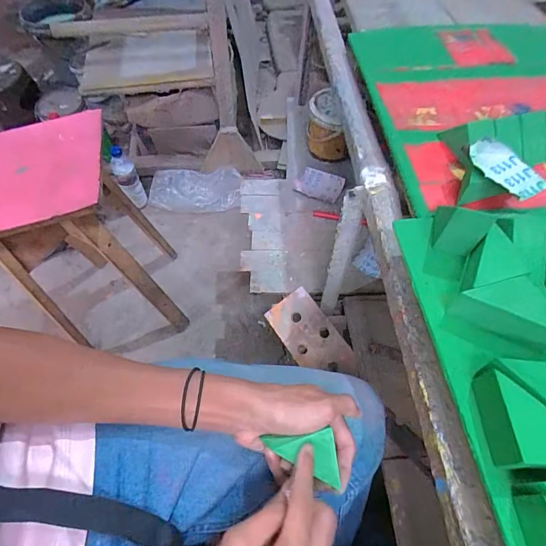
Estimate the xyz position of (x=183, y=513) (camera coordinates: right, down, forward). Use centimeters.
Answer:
(-7.7, 20.6, 31.3)

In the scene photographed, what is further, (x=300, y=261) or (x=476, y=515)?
(x=300, y=261)

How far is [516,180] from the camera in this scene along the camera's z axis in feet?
1.159

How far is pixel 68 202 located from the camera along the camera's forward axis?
1.910 ft

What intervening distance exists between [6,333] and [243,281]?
2.635 ft

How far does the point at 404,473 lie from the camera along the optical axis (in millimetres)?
497

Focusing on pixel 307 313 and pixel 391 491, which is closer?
pixel 391 491

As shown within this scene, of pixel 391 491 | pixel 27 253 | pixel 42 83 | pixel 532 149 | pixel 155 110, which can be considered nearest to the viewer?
pixel 532 149

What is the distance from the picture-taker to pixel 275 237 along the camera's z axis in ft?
2.580

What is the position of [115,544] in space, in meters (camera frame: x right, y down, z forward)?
(-0.117, 0.201, 0.271)

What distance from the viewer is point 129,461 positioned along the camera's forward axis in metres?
0.300

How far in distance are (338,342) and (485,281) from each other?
0.380 m

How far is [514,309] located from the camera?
0.864ft

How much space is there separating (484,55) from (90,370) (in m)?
0.718

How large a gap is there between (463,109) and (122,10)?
1.443 meters

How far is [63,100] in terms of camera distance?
4.168 ft

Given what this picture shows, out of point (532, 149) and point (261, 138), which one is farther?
point (261, 138)

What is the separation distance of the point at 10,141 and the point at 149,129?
52.0cm

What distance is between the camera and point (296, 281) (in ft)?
2.375

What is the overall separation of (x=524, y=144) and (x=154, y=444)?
493mm

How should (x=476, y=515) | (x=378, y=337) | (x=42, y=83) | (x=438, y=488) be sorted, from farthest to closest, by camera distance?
(x=42, y=83) > (x=378, y=337) > (x=438, y=488) > (x=476, y=515)

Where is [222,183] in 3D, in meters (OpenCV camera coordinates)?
(-0.171, -0.304, 1.246)

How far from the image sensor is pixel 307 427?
0.969ft
